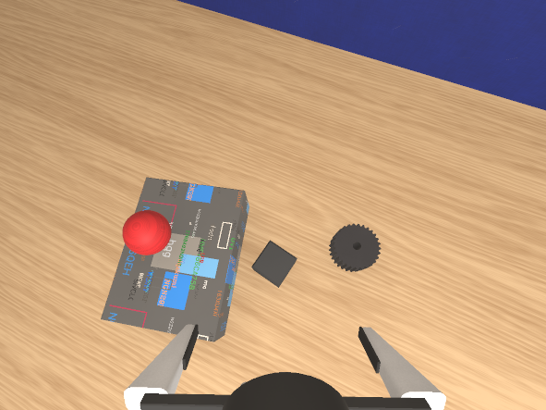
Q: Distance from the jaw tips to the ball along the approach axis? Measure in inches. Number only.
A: 2.3
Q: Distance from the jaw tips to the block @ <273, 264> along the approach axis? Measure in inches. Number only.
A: 3.5
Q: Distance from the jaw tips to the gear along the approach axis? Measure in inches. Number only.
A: 4.1
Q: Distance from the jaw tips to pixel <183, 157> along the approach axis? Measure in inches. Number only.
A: 7.7
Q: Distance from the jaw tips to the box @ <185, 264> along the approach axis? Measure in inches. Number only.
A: 3.0
